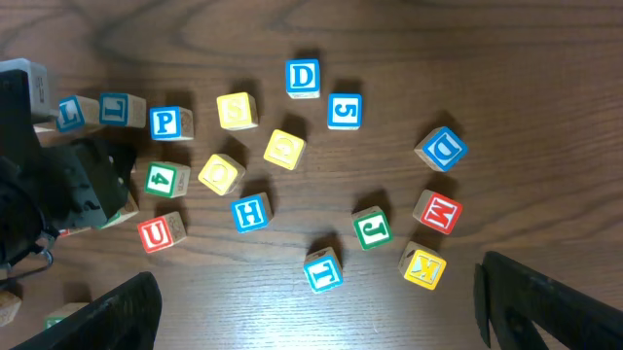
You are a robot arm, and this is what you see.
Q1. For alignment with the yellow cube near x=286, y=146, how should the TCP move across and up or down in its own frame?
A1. 0.022m left; 0.028m down

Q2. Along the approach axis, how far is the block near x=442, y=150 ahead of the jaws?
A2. 0.195m

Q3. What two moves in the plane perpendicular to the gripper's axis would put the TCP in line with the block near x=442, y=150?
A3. 0.118m right; 0.027m down

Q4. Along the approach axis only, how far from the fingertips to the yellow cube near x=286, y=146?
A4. 0.206m

